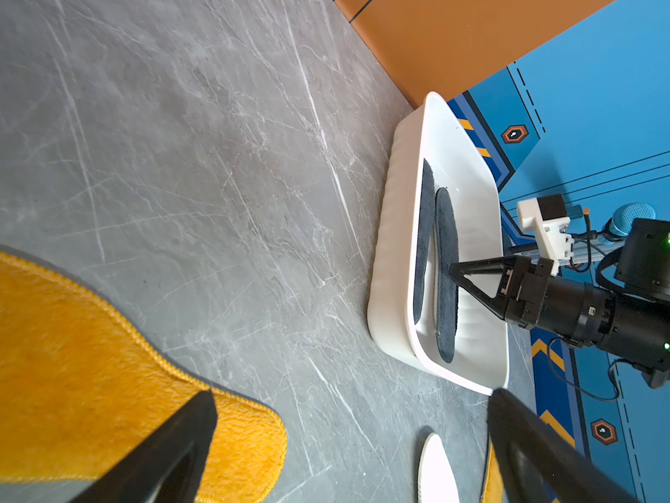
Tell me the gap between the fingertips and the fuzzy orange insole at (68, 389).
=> 16.0 cm, roughly.
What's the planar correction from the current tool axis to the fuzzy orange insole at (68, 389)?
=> It's 15.0 cm left and 4.2 cm down.
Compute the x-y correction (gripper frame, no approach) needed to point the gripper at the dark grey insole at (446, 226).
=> Move 14.6 cm right and 9.1 cm down.
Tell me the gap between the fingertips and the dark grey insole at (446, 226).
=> 39.1 cm, roughly.
